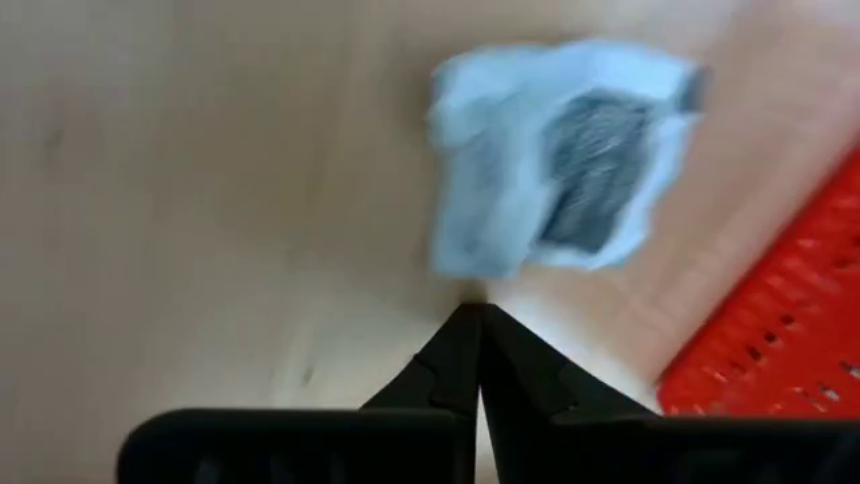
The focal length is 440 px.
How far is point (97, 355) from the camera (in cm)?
7.8
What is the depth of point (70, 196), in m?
0.062
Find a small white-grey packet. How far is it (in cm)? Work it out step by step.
Pixel: (558, 160)
Endpoints: (563, 44), (567, 265)
Size in pixels = sqrt((567 - 563)**2 + (265 - 44)**2) = 221 px
Actual size ~ 4.3 cm
Depth = focal length * actual size / size in pixels = 440 * 4.3 / 221 = 8.6 cm
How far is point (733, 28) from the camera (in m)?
0.081
